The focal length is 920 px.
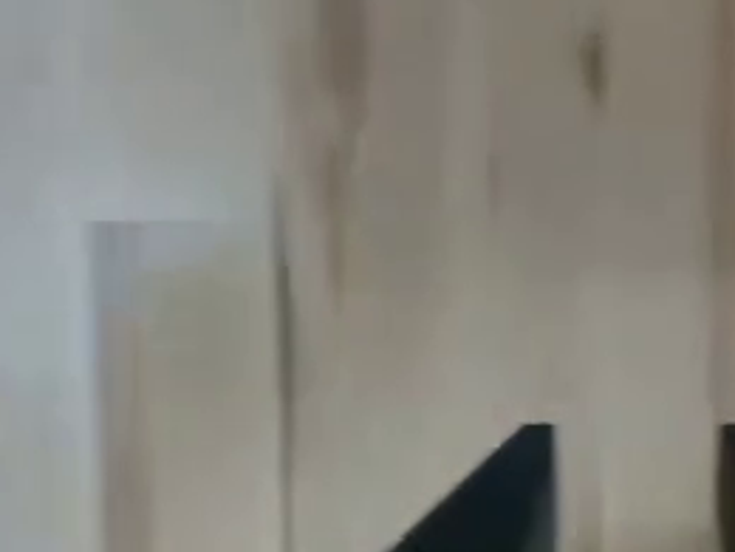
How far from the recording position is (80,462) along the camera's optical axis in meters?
0.246

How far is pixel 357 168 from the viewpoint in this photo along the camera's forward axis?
246 millimetres

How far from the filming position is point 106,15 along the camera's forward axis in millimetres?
241

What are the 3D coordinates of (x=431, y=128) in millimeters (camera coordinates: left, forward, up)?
(-17, 246, 38)

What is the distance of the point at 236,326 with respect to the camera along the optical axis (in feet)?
0.807

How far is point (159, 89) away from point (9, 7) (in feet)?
0.119

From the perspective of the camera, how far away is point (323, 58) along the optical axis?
244 millimetres

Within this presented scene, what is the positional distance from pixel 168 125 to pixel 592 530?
155 millimetres

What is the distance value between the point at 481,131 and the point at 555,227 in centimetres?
3.2

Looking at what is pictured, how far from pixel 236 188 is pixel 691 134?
0.404 ft

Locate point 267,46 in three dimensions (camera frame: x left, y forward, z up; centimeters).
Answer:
(2.3, 24.3, 5.6)

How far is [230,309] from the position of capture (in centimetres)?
24.6

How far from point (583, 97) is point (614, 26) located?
0.021 m

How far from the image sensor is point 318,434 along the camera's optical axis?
0.816 ft

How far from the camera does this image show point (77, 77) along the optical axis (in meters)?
0.241

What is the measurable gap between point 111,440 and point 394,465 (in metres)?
0.070

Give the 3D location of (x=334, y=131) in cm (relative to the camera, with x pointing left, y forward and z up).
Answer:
(0.7, 24.5, 3.6)

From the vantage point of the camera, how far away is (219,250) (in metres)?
0.245
